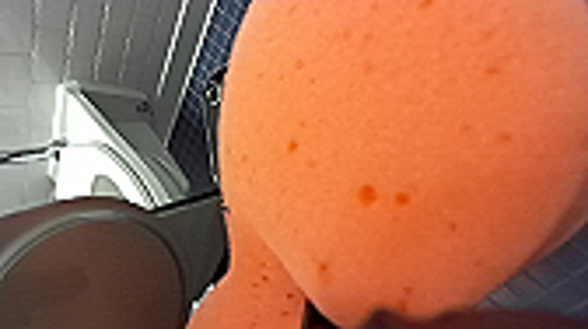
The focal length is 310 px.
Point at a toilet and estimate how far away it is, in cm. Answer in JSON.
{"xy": [113, 162], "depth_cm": 78.6}
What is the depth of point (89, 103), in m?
0.89
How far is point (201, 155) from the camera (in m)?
1.21
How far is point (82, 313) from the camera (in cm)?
16.8
